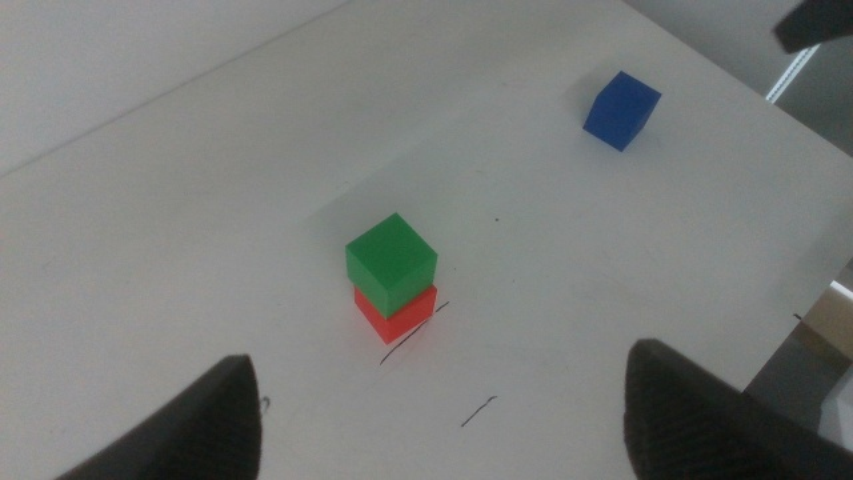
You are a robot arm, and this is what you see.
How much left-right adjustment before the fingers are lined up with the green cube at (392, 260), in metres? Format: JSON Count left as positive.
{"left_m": 0.028}
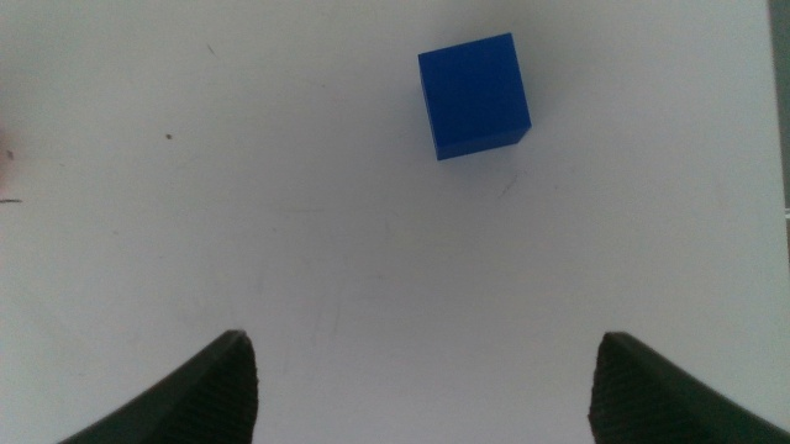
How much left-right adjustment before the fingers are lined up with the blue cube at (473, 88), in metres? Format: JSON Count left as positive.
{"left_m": -0.033}
